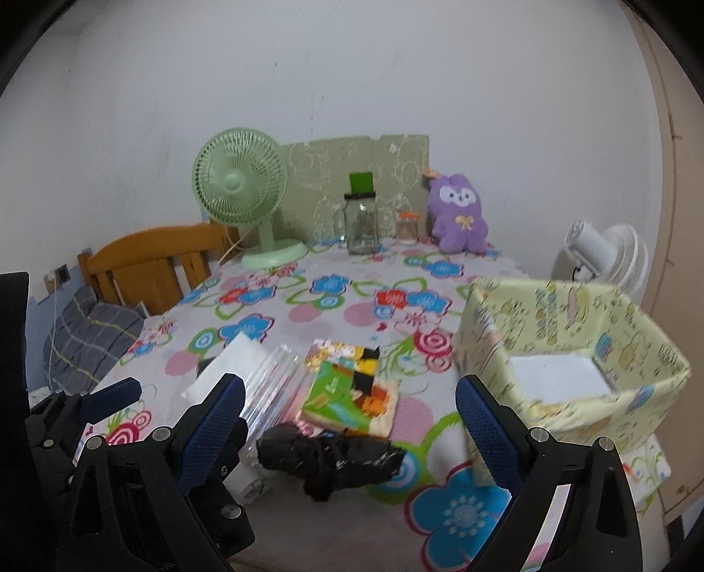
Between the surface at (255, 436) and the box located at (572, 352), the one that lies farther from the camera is the box located at (572, 352).
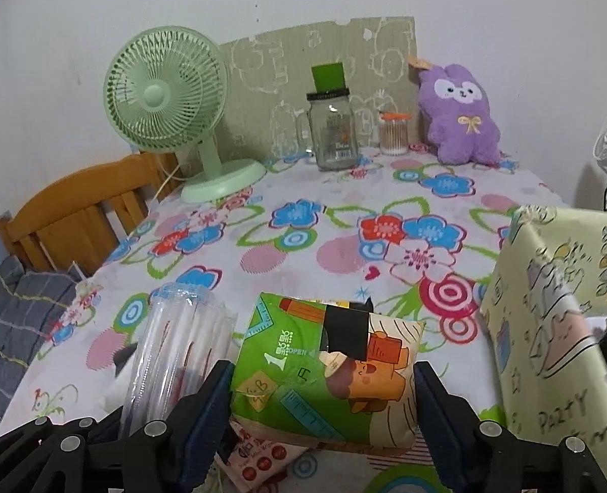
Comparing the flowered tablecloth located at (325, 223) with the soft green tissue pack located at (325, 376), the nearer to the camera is the soft green tissue pack.
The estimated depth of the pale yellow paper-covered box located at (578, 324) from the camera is 7.6 centimetres.
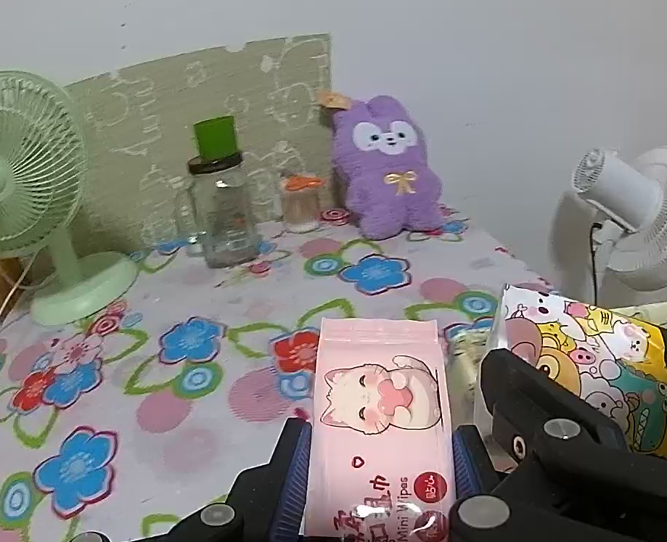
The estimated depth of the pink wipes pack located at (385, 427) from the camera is 11.6 centimetres.
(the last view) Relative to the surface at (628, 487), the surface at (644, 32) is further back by 62.9 centimetres.
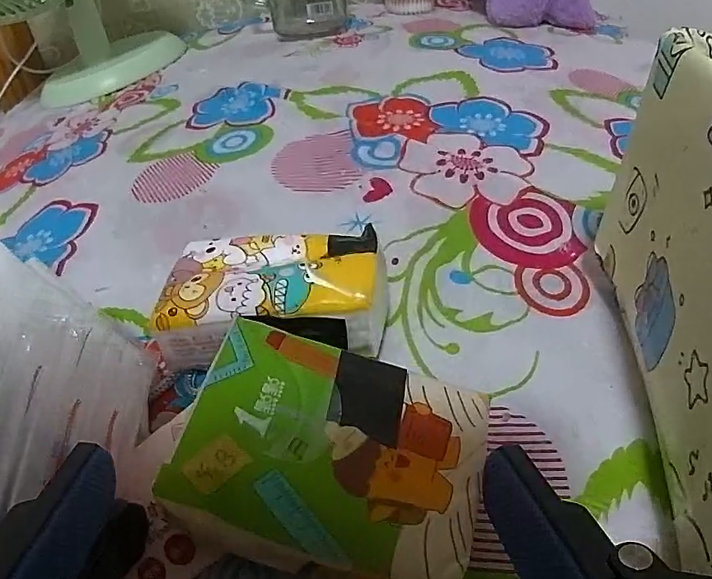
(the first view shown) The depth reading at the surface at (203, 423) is 7.4 centimetres.
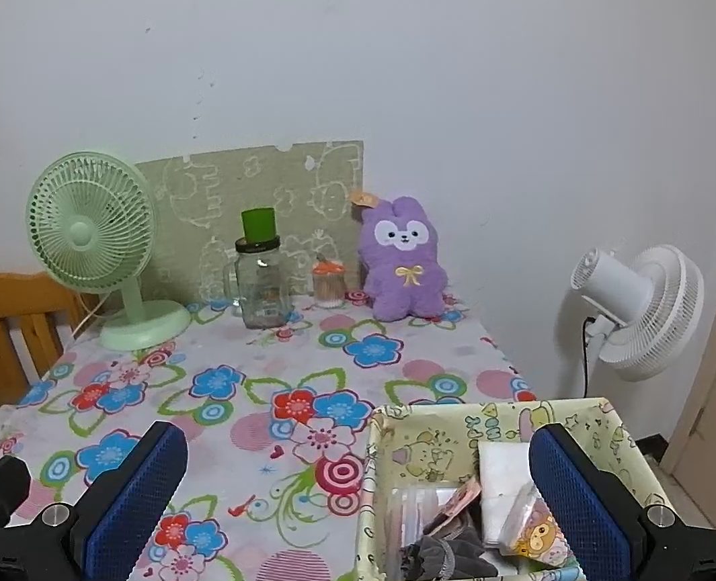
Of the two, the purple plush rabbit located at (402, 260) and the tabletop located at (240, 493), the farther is the purple plush rabbit.
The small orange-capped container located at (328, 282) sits 70.3 centimetres from the camera.
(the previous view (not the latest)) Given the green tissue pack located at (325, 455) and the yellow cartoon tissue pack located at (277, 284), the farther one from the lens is the yellow cartoon tissue pack.
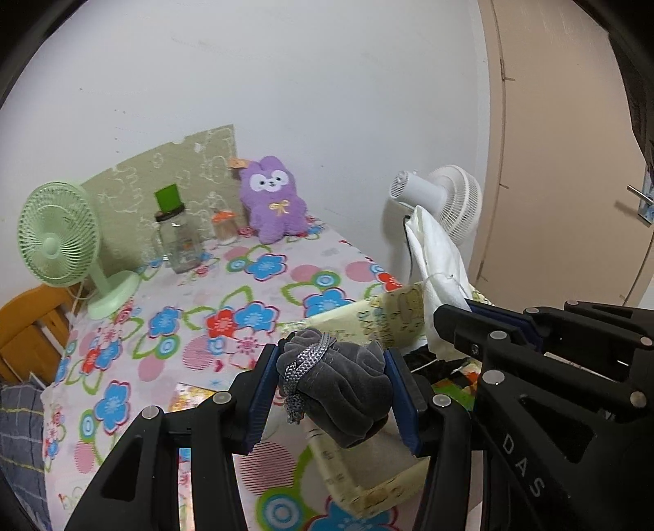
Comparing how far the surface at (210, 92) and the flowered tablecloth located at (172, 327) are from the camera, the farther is the surface at (210, 92).
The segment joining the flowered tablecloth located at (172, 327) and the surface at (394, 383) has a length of 39.0 centimetres.
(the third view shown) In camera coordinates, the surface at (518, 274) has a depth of 48.8 centimetres.
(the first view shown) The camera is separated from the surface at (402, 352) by 30.4 centimetres.
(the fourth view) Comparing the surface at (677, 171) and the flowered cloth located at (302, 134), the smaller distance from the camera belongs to the surface at (677, 171).
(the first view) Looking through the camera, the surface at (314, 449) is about 16.8 centimetres away.
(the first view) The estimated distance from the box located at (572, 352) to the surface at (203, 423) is 34.0 centimetres.
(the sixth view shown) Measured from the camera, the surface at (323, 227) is 59.3 centimetres away.
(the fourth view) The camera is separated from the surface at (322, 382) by 12.2 centimetres.
